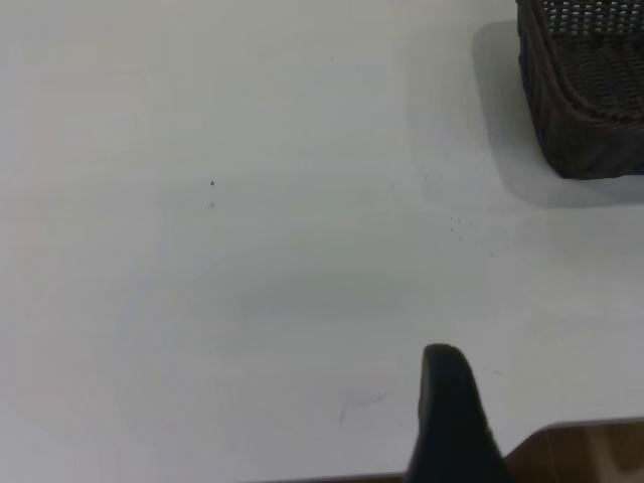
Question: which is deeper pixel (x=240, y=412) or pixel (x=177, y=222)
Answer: pixel (x=177, y=222)

